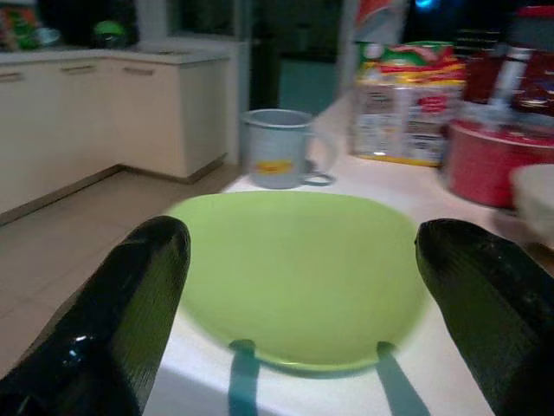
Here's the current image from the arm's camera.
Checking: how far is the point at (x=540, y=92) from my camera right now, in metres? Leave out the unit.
0.423
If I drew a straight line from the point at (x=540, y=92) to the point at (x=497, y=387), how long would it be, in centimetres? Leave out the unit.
48.3
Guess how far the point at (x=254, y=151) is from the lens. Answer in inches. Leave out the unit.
16.1
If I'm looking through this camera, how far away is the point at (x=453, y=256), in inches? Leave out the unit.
3.2
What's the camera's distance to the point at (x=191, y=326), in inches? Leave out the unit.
8.8
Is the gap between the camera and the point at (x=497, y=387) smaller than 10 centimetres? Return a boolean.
true
